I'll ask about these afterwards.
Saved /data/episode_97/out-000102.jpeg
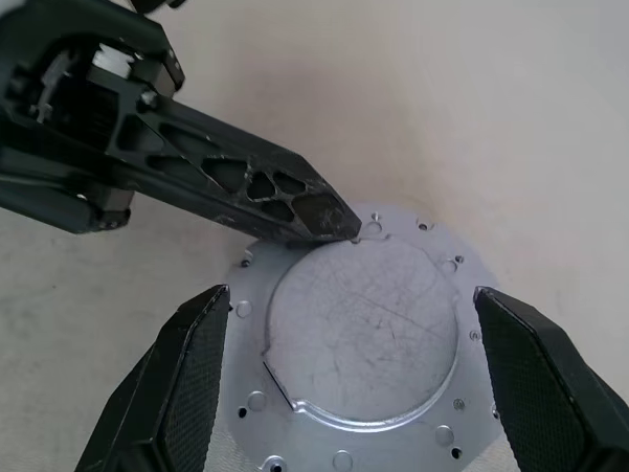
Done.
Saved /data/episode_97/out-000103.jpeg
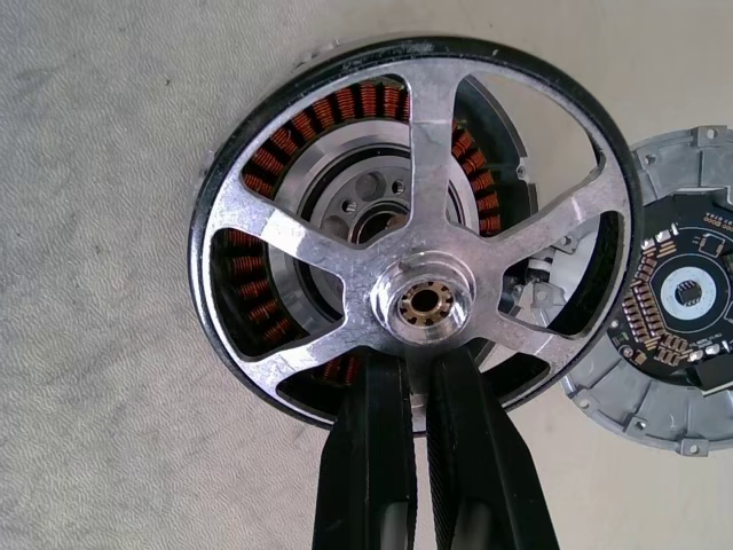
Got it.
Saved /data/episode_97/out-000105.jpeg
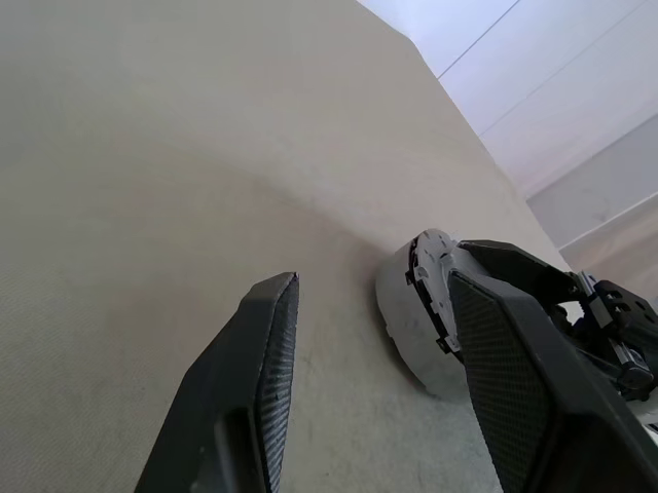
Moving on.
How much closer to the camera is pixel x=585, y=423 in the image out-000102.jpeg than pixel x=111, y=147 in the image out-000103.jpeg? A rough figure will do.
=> 40 mm
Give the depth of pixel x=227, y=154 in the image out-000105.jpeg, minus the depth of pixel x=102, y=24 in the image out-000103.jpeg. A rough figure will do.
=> 103 mm
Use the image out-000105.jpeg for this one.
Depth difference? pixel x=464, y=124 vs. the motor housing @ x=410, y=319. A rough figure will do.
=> approx. 483 mm
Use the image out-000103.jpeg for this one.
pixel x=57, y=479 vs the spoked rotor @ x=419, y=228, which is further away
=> pixel x=57, y=479
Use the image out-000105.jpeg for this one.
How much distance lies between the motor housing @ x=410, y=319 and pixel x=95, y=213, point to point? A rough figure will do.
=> approx. 138 mm
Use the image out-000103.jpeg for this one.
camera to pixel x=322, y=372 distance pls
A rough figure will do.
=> approx. 96 mm
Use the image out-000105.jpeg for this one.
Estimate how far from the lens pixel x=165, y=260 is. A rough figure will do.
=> approx. 142 mm
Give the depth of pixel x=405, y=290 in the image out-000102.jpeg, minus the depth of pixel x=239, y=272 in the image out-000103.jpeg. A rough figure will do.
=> 21 mm
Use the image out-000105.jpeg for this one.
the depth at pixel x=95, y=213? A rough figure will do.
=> approx. 134 mm
